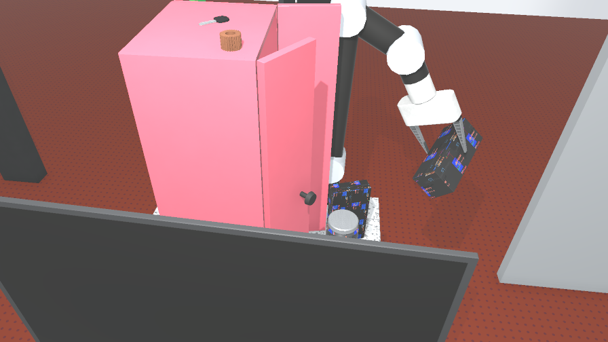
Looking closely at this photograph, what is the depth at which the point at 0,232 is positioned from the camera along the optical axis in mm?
518

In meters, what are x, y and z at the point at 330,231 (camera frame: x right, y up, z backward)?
(0.059, -0.136, -0.979)

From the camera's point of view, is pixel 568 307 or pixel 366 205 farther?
pixel 568 307

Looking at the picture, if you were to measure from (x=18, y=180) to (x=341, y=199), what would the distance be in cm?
220.3

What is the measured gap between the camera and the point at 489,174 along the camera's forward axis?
8.490 feet

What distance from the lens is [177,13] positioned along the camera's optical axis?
74.3 cm

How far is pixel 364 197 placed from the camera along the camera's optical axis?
105.3 cm

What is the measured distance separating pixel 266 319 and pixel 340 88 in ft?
1.904

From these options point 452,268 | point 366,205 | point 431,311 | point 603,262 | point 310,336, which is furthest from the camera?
point 603,262

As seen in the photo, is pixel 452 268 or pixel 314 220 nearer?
pixel 452 268

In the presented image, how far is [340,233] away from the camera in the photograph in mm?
963

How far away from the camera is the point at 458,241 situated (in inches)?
84.76

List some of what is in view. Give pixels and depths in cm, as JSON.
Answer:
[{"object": "gear", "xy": [231, 40], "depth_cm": 60.8}, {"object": "box", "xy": [447, 161], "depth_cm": 102.2}, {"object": "key", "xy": [216, 20], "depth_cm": 71.1}]

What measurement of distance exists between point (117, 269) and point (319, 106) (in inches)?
21.22

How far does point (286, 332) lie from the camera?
0.563m

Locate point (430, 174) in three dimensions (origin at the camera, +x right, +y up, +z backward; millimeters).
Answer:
(295, -7, -1005)

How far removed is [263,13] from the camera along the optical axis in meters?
0.752

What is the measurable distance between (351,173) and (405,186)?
1.066ft
